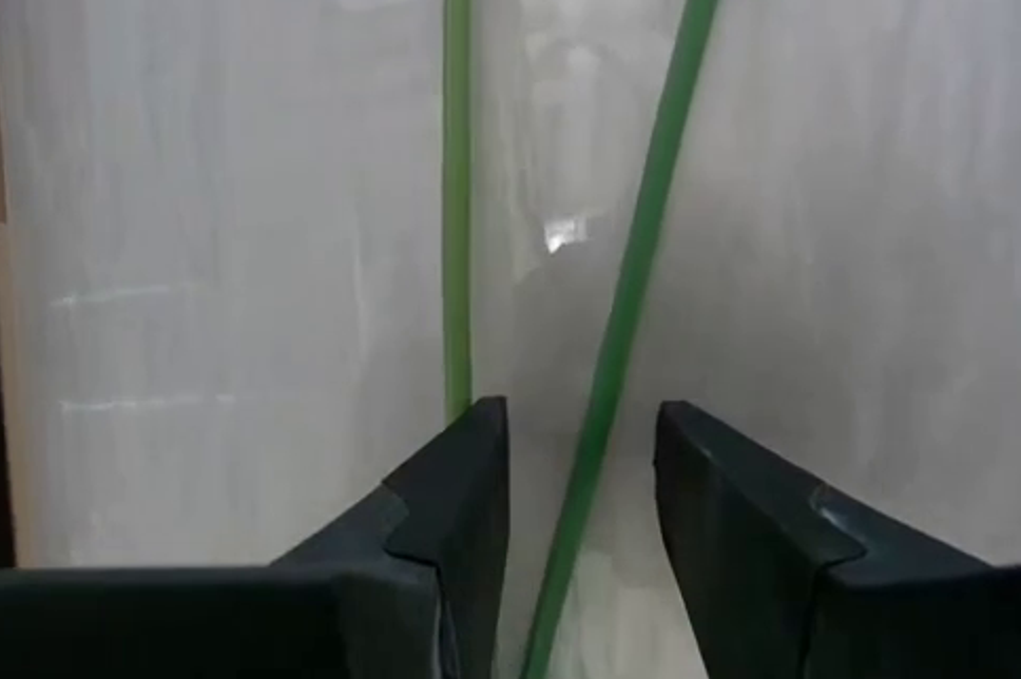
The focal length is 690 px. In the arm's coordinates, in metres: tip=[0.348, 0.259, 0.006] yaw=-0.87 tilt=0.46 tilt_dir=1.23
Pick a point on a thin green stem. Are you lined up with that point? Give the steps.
Thin green stem: pixel (627, 327)
Going straight down, the gripper lands at: (580, 431)
Error right in the image ~ 0.009 m
Error up in the image ~ 0.016 m
Image right, in the arm's axes = (cos(yaw), sin(yaw)) = (cos(-0.87), sin(-0.87)) = (0.645, -0.764)
Image up, in the arm's axes = (-sin(yaw), cos(yaw)) = (0.764, 0.645)
Move = error right * image right + error up * image up = 0.009 * (0.645, -0.764) + 0.016 * (0.764, 0.645) = (0.018, 0.003) m
New position = tip + move = (0.348, 0.259) + (0.018, 0.003) = (0.366, 0.262) m
Distance to move = sqrt(0.018**2 + 0.003**2) = 0.018 m
Lined up (within 0.02 m)? 0.018 < 0.02, so yes
